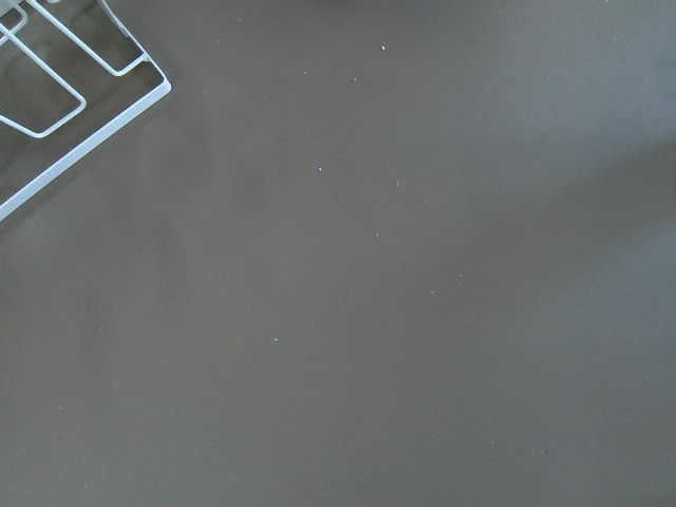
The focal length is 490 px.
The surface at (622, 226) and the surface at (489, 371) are 6.2 inches apart.
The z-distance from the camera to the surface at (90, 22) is 14.6 inches.
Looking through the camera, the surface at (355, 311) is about 14.3 inches away.
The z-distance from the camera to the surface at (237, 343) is 14.0 inches.
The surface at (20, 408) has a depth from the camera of 13.4 inches.
